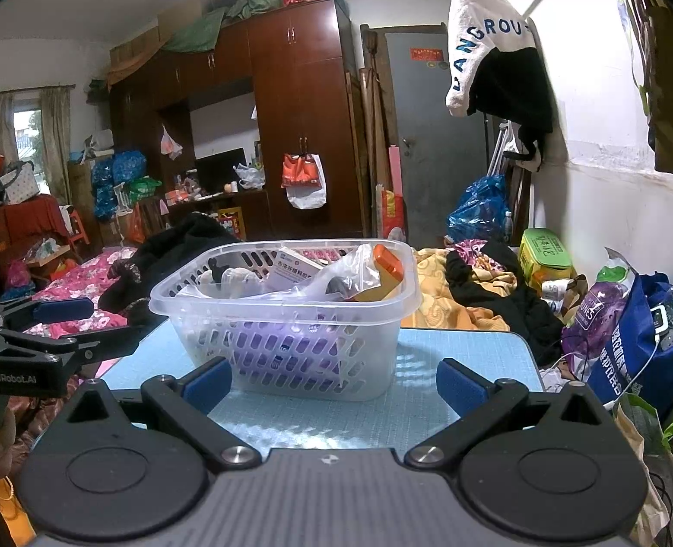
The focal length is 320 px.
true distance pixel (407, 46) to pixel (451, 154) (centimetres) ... 101
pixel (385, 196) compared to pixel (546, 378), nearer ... pixel (546, 378)
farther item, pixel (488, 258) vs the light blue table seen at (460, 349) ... pixel (488, 258)
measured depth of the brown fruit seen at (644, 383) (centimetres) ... not in view
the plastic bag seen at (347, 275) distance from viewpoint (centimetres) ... 31
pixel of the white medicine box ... (296, 262)
